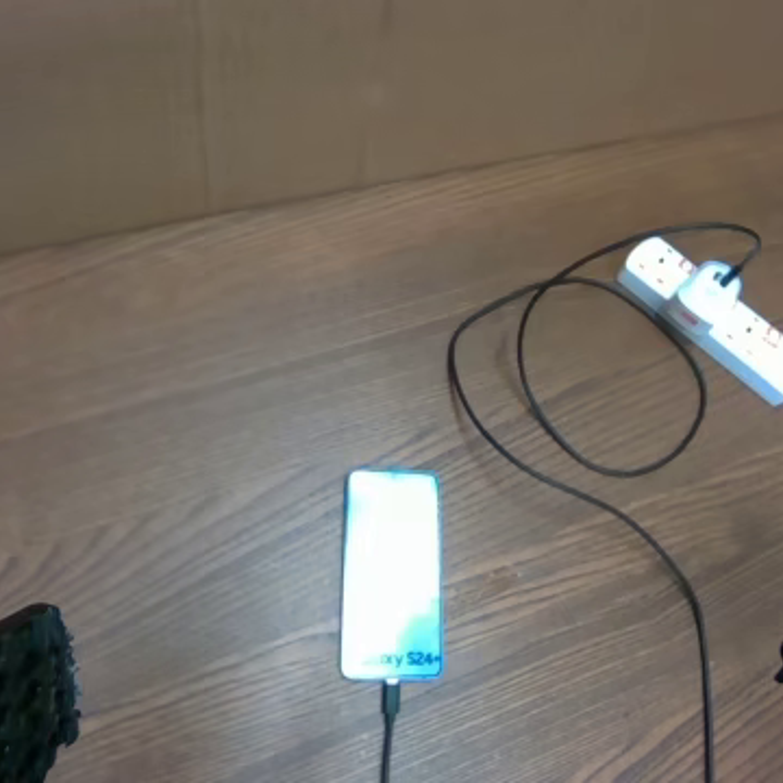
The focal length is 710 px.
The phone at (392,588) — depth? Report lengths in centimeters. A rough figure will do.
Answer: 54 centimeters
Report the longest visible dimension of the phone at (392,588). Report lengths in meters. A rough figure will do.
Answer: 0.16 meters
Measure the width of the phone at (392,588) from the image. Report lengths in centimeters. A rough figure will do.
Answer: 7 centimeters
